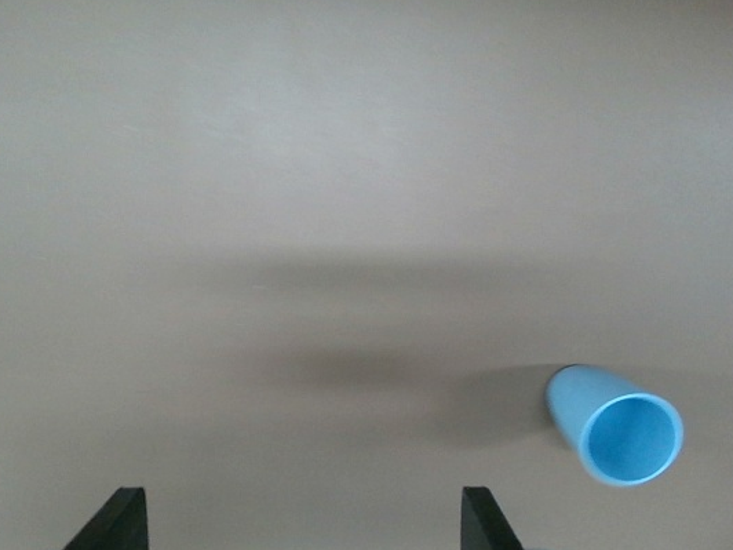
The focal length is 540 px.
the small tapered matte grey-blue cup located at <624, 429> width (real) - 3.0 in
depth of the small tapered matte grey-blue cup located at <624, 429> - 18.0 in
